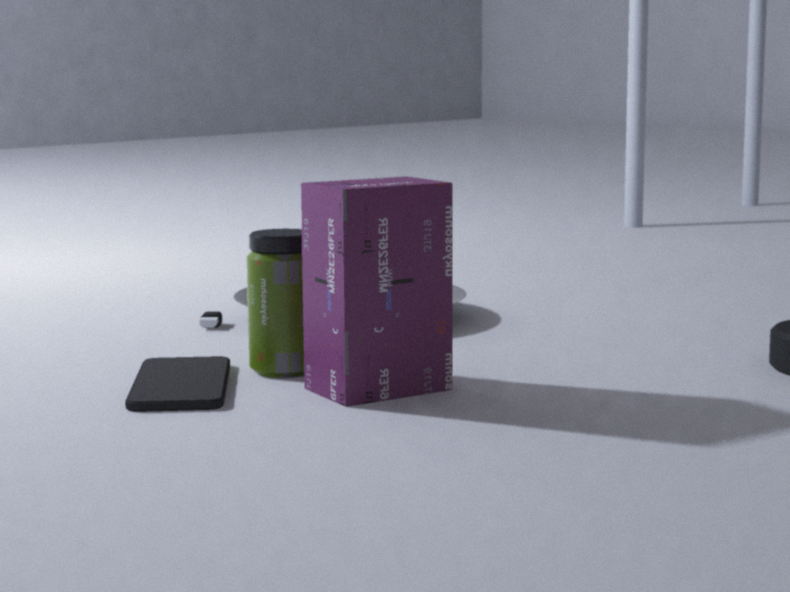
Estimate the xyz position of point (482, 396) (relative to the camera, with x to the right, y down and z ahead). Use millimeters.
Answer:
(69, 79, 1069)

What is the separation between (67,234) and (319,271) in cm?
107.9

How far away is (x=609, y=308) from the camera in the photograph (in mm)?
1431

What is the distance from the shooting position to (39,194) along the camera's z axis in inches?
103.37

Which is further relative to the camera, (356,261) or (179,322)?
(179,322)

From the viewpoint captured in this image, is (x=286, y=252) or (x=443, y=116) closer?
(x=286, y=252)

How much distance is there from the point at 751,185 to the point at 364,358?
1.480 meters

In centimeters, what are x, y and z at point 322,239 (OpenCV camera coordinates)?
(-5.5, -4.3, 104.4)

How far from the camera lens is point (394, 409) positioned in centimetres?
103.4

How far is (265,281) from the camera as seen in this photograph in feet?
3.661

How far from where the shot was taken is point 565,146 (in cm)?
384.9

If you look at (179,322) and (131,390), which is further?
(179,322)

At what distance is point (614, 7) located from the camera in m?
5.023

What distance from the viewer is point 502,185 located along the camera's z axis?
2.752 metres

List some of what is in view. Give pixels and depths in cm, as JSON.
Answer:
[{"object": "phone", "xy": [179, 384], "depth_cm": 108.0}, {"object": "plug", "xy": [211, 320], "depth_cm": 132.8}]

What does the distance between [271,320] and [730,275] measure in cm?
72.2

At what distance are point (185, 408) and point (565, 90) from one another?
14.271ft

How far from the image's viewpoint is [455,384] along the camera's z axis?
3.640 ft
